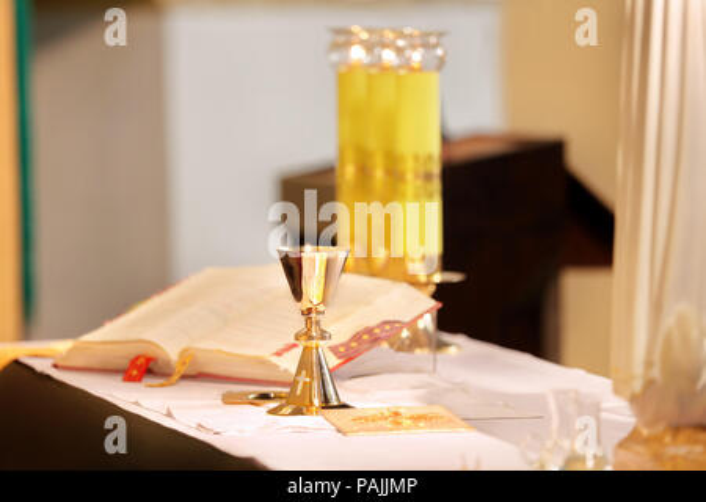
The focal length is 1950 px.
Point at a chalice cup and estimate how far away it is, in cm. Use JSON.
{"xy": [312, 305], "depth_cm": 207.4}
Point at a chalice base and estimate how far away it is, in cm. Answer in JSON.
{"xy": [309, 386], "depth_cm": 208.9}
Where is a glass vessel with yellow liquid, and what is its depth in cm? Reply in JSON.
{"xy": [389, 149], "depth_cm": 248.3}
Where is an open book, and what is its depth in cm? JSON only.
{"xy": [247, 323], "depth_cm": 230.4}
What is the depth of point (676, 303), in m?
1.964
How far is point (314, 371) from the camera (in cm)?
209.5
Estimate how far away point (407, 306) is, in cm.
229.2
